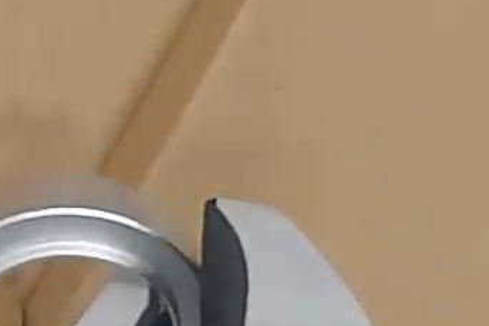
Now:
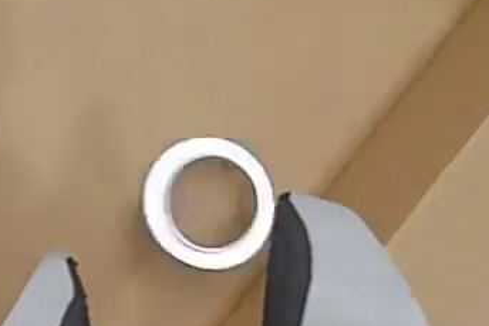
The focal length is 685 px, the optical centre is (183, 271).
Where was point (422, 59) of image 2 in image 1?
out of view
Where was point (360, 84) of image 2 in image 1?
out of view
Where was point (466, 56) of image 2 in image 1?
out of view
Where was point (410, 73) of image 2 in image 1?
out of view
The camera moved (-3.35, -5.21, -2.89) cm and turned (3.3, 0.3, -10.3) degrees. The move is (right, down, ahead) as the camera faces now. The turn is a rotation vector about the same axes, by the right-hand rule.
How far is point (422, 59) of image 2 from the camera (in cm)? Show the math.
In image 1: out of view, so can't triangulate
Depth by eye ≈ 28.5 cm
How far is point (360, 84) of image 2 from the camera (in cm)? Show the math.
In image 1: out of view, so can't triangulate
Depth by eye ≈ 28.0 cm
